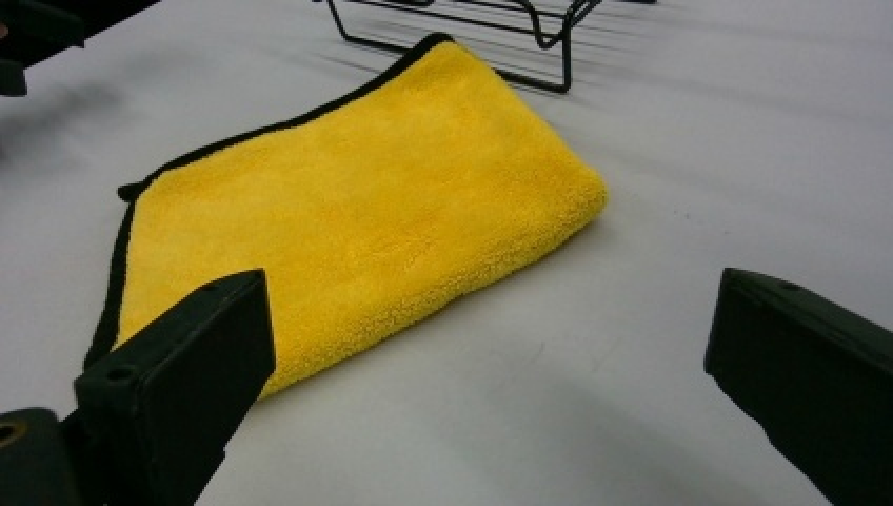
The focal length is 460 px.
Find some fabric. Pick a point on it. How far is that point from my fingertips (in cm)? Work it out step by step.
Where the fingertips would meet: pixel (481, 279), depth ≈ 11.2 cm
Fabric: pixel (394, 197), depth ≈ 20.1 cm
Ahead = object depth - fingertip depth = 20.1 - 11.2 = 8.9 cm
Right of the fingertips ≈ -3.1 cm
Down from the fingertips ≈ -3.1 cm
Straight-line distance = √(ahead² + right² + down²) = √(8.9² + (-3.1)² + (-3.1)²) = 9.9 cm
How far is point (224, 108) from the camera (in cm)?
32.6
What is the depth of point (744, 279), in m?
0.081
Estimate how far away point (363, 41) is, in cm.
34.1
